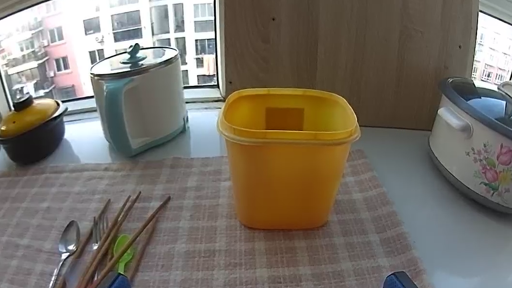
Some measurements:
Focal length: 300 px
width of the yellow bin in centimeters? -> Approx. 11.9 cm.
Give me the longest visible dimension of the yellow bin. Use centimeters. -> Approx. 17.0 cm.
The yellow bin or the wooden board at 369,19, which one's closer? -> The yellow bin.
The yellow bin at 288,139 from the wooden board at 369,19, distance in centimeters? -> Approx. 38.6 cm.
